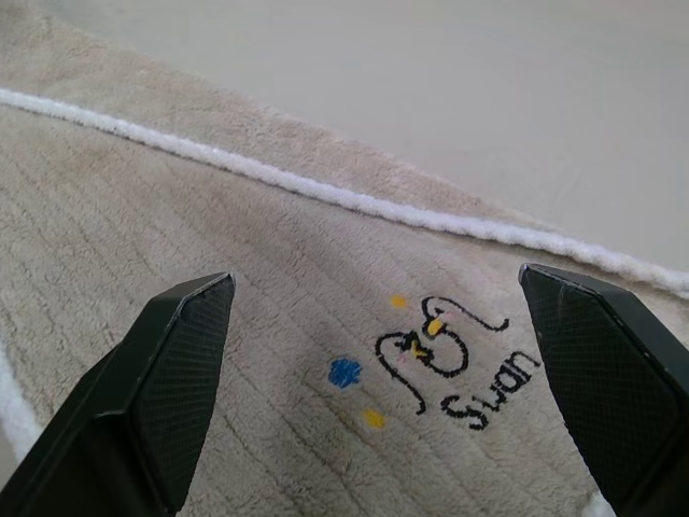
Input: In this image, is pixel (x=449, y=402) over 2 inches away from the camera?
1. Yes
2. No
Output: 1. Yes
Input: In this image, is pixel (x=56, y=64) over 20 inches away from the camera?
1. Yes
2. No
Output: 2. No
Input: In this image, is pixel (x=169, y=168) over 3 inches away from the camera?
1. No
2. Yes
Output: 2. Yes
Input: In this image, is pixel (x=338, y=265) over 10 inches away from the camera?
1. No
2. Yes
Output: 1. No
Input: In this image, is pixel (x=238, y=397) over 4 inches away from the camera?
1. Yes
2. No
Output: 1. Yes
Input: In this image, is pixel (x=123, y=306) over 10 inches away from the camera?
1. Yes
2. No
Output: 2. No
